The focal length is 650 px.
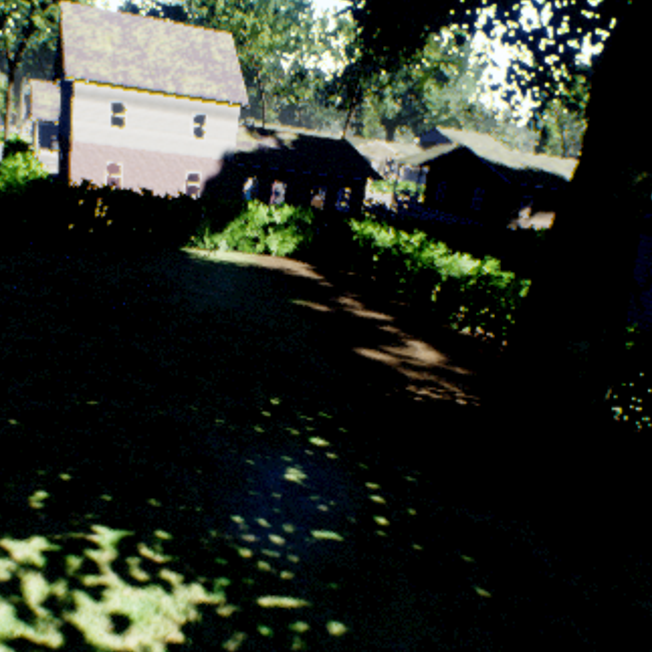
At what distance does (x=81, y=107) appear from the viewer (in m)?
37.3

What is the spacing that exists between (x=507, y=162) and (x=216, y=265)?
1386 inches

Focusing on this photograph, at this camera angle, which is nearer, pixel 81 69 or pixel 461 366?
pixel 461 366

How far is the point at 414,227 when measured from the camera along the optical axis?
109ft

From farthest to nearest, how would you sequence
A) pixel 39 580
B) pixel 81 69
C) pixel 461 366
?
pixel 81 69, pixel 461 366, pixel 39 580

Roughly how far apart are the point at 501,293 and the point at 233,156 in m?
26.4

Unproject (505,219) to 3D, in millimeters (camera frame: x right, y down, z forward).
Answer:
(13555, -8118, 53543)

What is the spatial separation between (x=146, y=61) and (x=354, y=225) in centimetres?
1965

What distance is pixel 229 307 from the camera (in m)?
20.8

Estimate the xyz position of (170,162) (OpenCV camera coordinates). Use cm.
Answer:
(-1002, -1019, 4052)

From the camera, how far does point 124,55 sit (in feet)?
129

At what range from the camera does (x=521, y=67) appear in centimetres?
1653

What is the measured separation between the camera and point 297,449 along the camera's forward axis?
12.0 metres

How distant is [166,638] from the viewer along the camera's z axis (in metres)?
6.81

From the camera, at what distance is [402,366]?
17969 mm

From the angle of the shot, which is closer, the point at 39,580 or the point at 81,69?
the point at 39,580

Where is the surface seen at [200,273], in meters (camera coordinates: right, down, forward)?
(-5.02, -1.99, 24.99)

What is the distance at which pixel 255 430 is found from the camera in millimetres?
12353

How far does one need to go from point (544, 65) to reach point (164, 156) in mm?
28722

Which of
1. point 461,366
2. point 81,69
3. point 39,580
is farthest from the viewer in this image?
point 81,69

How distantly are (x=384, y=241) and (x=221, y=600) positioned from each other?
2110 centimetres

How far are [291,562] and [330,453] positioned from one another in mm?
3561
